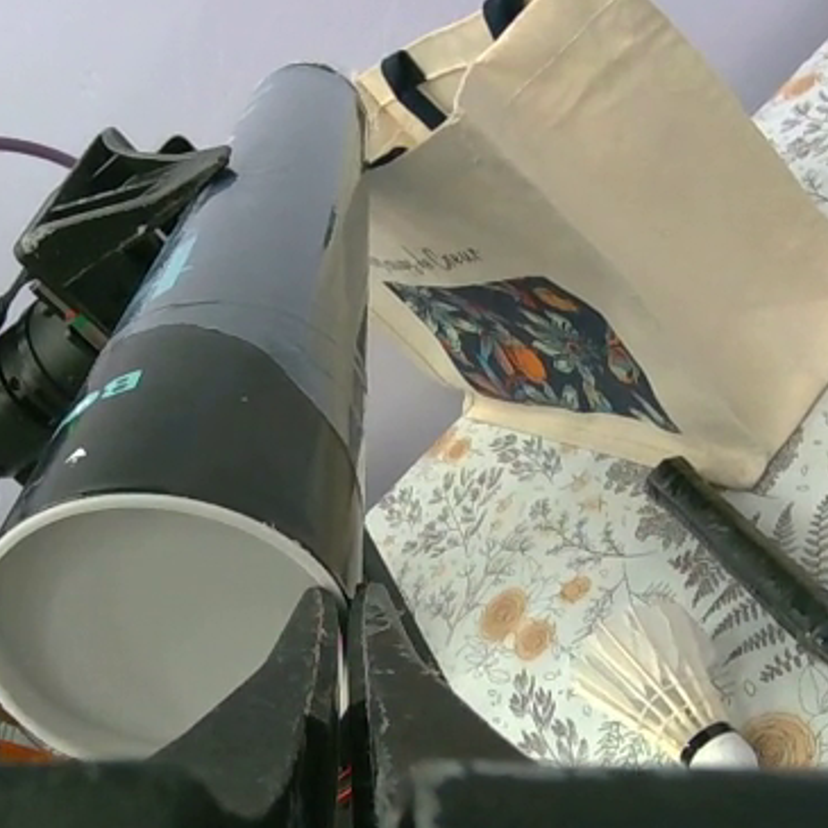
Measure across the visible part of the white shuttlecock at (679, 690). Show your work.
Physical size ≈ 5.3 cm
Edge pixels: (648, 737), (711, 642)
Size in pixels = sqrt((711 - 648)^2 + (737 - 642)^2) = 114 px
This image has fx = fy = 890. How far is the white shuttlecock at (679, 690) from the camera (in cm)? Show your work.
Distance = focal length * physical size / size in pixels = 890 * 5.3 / 114 = 41.4 cm
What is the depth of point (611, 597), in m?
0.51
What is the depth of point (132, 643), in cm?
16.3
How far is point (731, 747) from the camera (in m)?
0.37
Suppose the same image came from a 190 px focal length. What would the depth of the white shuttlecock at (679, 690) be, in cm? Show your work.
Distance = focal length * physical size / size in pixels = 190 * 5.3 / 114 = 8.8 cm
